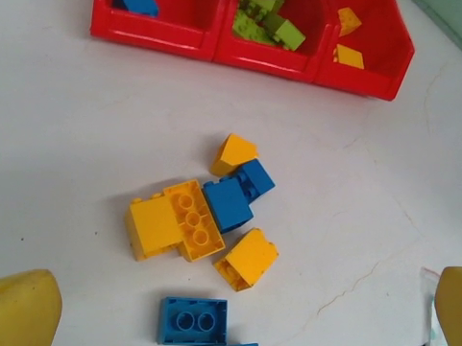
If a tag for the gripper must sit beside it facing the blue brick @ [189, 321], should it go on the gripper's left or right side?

Left.

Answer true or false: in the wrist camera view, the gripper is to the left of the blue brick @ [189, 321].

False.

